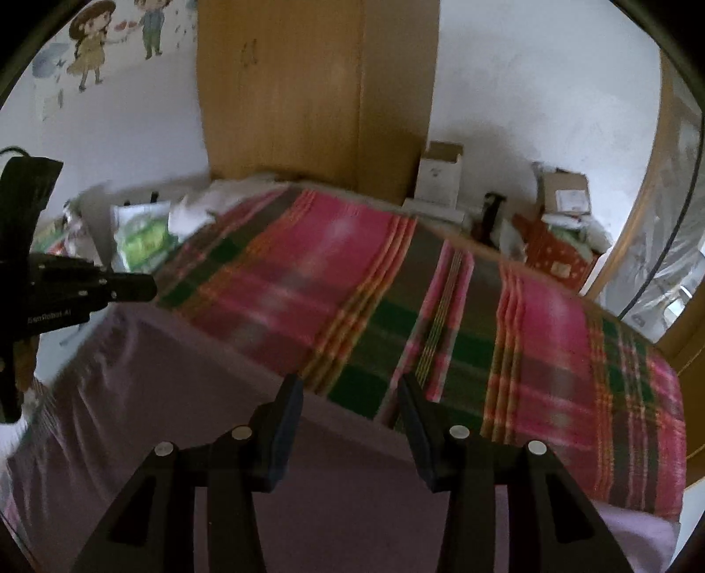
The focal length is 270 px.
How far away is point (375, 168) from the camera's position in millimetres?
761

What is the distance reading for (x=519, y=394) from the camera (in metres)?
0.185

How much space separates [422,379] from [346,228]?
0.202 m

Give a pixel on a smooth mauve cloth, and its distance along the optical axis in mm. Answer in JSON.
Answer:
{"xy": [229, 378], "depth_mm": 174}

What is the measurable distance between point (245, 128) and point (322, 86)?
383 mm

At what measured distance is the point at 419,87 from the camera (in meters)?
0.713

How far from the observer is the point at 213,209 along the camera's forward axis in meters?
0.495

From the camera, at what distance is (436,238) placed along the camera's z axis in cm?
29.1

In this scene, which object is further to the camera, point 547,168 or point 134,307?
point 547,168

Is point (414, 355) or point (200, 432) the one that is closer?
point (200, 432)

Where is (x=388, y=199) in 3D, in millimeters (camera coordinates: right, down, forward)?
(147, -414, 948)

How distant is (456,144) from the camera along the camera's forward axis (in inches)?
36.17

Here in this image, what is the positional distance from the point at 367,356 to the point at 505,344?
0.130 metres

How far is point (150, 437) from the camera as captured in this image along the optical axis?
0.137 meters

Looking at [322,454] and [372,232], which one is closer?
[322,454]

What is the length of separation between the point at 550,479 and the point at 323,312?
21.1cm

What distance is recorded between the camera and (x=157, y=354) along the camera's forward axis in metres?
0.178

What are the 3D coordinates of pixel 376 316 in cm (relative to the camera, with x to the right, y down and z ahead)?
(2.4, 0.6, 23.9)
